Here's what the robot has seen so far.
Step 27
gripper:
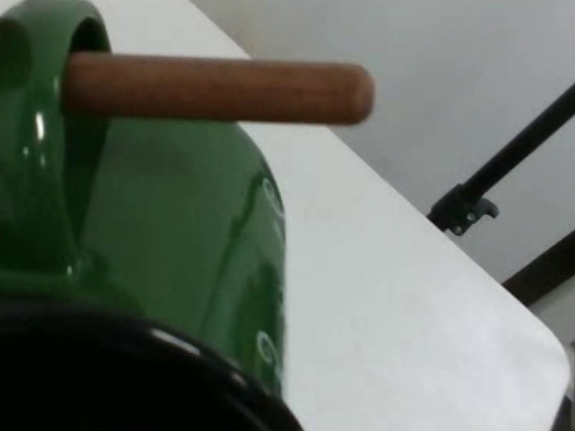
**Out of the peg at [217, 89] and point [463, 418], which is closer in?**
The peg at [217, 89].

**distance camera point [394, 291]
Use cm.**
Approx. 56.7 centimetres.

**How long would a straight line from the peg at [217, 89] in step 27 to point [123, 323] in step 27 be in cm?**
Approx. 3.9 centimetres.

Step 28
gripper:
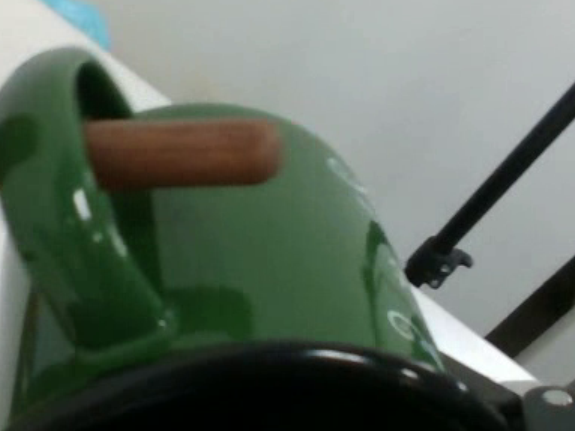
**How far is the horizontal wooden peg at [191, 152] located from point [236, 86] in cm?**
Approx. 91.8 centimetres.

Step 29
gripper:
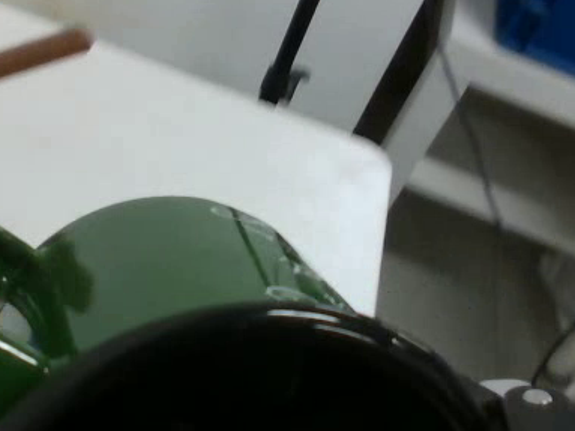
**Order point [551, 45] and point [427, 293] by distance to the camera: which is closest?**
Point [551, 45].

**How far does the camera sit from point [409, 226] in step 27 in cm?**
Approx. 61.0 centimetres.

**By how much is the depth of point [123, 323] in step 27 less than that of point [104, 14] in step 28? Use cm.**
90.2 centimetres.

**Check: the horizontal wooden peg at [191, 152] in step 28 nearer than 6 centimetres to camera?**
No.

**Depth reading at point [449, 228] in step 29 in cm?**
Approx. 159.0 centimetres.

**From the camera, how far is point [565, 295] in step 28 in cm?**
Approx. 124.2 centimetres.

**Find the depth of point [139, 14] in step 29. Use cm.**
Approx. 119.0 centimetres.

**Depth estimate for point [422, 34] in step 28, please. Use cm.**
Approx. 93.2 centimetres.

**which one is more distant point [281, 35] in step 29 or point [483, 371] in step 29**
Point [483, 371] in step 29.

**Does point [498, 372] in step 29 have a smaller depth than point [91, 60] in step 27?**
No.

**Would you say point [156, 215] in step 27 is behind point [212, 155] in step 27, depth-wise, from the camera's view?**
No.

